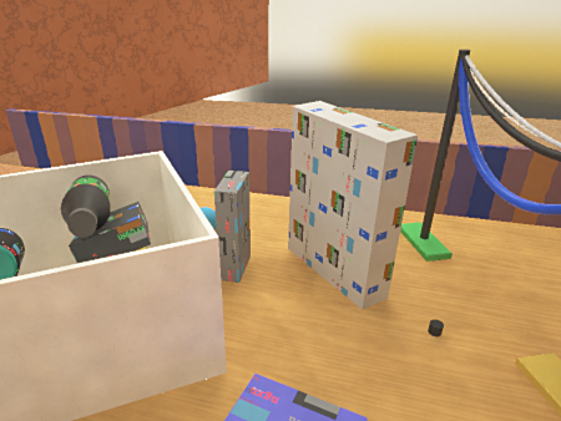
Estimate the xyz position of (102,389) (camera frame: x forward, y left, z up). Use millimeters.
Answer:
(526, 219, -221)

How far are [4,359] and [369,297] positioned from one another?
1.701 feet

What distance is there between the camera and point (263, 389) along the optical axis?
1.840ft

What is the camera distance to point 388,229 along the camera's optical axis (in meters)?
0.680

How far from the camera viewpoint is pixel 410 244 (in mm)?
912

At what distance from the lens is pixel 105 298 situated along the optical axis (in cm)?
47.4

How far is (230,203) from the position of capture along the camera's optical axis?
71.4 cm

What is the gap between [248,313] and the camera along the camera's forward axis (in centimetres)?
71.6

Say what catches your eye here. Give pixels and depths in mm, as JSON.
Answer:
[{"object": "box", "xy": [233, 224], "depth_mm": 732}, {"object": "bottle", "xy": [85, 206], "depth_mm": 496}]

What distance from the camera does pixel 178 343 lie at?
21.49 inches

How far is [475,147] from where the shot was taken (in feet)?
2.408

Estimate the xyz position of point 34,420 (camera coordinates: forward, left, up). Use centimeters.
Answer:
(50.3, 29.5, -25.2)
